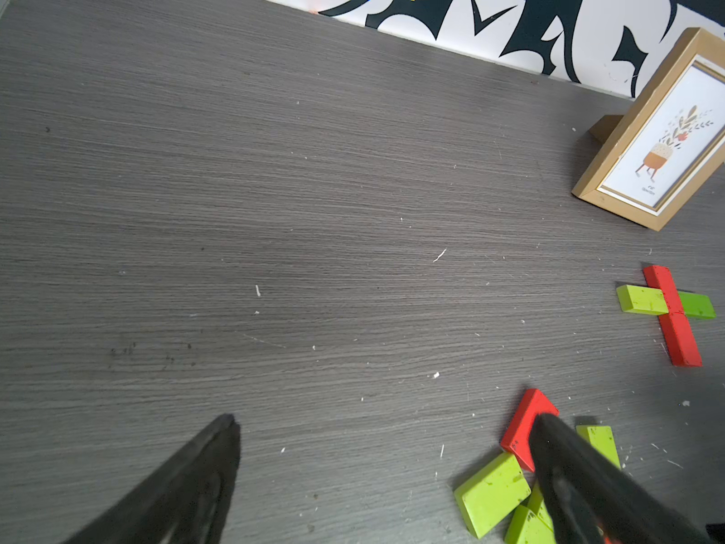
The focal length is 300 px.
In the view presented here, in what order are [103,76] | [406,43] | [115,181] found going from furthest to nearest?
[406,43] > [103,76] > [115,181]

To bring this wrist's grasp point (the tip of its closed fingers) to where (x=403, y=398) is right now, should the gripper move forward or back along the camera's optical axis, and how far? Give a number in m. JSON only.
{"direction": "forward", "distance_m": 0.171}

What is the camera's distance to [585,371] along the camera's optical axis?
1.047 feet

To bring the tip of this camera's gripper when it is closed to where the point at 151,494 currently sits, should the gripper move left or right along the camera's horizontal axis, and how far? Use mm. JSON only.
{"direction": "left", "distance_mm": 51}

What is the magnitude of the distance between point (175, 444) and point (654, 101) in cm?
57.8

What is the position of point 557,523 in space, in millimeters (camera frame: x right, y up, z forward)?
(54, -65, 83)

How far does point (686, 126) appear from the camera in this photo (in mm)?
348

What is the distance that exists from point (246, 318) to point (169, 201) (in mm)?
125

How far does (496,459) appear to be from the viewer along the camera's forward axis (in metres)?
0.26

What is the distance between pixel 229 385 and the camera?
24.4 cm

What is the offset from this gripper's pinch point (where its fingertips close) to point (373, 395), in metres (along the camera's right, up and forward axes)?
(0.004, -0.051, 0.167)

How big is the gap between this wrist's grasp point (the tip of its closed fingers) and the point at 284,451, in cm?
17.3

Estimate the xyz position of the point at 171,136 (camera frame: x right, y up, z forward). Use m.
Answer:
(-0.188, 0.126, 0.307)

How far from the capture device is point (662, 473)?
299 millimetres

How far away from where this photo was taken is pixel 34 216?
0.838 ft

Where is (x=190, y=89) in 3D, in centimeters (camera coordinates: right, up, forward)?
(-18.5, 18.5, 33.2)

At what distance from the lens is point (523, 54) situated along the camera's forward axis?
51.2 centimetres

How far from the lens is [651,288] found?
15.00 inches

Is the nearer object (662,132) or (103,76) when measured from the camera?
(103,76)

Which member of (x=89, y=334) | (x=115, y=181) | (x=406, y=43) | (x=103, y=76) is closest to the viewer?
(x=89, y=334)

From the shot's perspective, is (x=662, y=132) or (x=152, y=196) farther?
(x=662, y=132)

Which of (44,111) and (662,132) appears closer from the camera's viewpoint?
(44,111)

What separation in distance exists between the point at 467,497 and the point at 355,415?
0.10 m

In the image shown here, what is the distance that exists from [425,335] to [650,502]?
233 millimetres

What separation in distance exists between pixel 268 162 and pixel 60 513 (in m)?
0.29

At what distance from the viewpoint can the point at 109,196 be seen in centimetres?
27.4

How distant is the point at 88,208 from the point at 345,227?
8.57 inches
